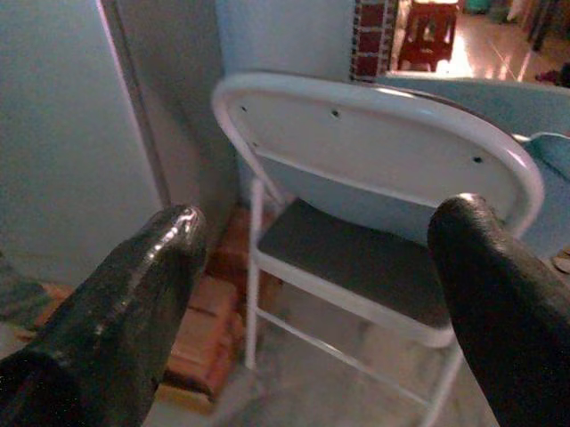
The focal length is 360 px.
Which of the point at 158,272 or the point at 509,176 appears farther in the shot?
the point at 509,176

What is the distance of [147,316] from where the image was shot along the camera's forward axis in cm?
6.8

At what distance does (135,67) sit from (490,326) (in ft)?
1.819

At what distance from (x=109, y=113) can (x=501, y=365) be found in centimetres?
56.1

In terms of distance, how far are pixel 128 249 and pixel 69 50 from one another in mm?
514

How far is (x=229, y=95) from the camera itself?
0.442 meters

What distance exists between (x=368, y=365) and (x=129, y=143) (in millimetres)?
768

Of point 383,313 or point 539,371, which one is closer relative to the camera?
point 539,371

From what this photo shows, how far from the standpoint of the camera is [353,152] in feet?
1.427

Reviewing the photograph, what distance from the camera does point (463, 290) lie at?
81 mm

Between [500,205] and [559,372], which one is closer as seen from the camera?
[559,372]

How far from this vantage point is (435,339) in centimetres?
53.3

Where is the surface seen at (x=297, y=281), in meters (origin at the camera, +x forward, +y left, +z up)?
(0.632, -0.025, -0.125)

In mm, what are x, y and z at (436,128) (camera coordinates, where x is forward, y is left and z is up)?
(327, -140, 75)

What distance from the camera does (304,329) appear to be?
1010 millimetres

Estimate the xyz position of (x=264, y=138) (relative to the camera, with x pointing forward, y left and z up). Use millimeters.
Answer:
(510, 26, 102)

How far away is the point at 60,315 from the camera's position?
0.193ft

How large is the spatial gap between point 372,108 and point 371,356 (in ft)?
2.545

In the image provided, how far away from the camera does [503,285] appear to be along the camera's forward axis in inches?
2.67

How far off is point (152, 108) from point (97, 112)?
7.9cm

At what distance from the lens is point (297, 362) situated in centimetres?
93.4

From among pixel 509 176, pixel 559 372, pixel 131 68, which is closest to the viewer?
pixel 559 372

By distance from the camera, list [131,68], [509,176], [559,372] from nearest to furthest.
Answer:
[559,372], [509,176], [131,68]
